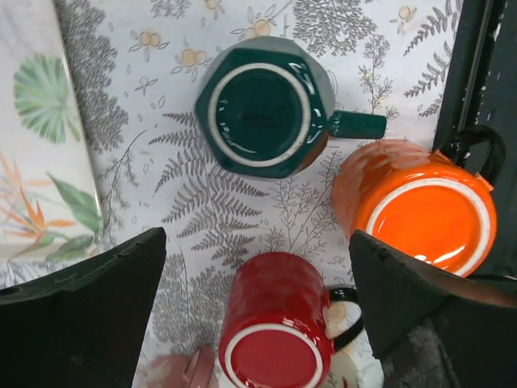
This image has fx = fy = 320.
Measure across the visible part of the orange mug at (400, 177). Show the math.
Real span: about 10.3 cm
Edges: (346, 159), (494, 208)
Span in the image = sqrt((494 - 346)^2 + (208 - 159)^2) = 156 px
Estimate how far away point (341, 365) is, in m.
0.299
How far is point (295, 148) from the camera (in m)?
0.147
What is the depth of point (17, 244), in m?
0.310
